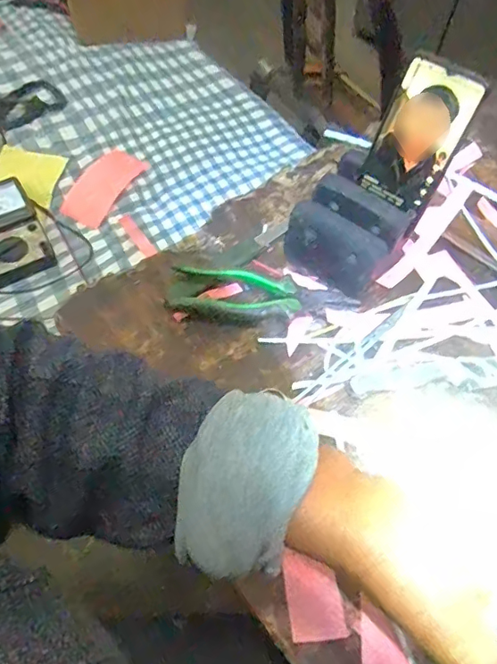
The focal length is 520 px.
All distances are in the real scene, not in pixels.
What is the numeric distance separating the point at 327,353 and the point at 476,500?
0.612 ft

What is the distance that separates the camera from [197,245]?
58.9 cm

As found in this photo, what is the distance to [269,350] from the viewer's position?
52.3 cm

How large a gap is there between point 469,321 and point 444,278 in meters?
0.067

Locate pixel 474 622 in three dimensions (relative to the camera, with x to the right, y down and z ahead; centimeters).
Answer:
(11.0, 14.1, 26.0)

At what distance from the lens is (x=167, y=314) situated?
54.0 cm

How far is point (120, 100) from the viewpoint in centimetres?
98.9

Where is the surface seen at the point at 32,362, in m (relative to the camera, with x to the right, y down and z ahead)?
(-0.118, 0.016, 0.284)

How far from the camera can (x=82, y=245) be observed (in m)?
0.831

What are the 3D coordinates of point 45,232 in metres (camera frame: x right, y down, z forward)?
(-0.321, -0.157, 0.814)

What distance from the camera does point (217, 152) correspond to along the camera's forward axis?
3.086ft

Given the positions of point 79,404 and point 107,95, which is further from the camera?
point 107,95

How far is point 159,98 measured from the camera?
102.4cm

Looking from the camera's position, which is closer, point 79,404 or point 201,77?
point 79,404

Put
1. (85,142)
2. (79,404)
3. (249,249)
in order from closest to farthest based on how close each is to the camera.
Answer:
1. (79,404)
2. (249,249)
3. (85,142)

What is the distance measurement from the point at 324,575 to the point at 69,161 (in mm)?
777

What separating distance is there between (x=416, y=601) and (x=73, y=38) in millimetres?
1288

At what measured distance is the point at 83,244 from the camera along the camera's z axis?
2.729ft

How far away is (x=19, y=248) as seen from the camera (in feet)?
2.603

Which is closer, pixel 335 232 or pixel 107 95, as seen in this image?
pixel 335 232

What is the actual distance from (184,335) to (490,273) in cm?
34.3

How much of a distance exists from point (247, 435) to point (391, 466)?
25.2 centimetres

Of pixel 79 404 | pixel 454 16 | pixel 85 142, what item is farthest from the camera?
pixel 454 16
